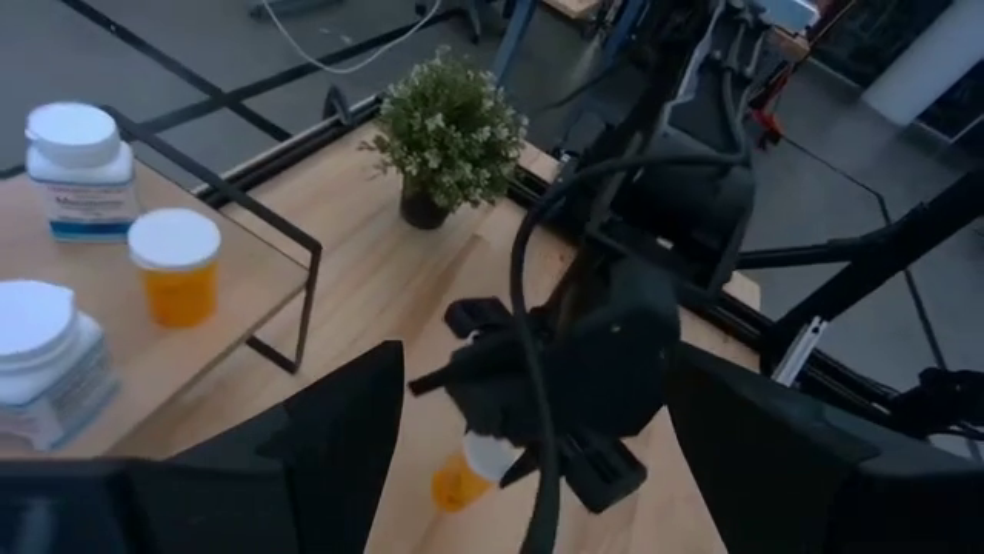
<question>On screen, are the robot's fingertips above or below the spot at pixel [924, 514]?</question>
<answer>above</answer>
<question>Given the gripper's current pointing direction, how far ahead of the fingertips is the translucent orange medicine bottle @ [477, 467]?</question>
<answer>around 20.8 centimeters</answer>
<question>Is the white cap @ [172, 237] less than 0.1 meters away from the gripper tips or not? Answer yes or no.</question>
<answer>no</answer>
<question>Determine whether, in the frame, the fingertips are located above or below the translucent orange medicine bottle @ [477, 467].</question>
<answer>above</answer>
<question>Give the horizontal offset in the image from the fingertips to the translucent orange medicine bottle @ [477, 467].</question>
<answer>2.5 centimeters to the left</answer>
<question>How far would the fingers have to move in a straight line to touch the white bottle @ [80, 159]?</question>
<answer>around 31.8 centimeters</answer>
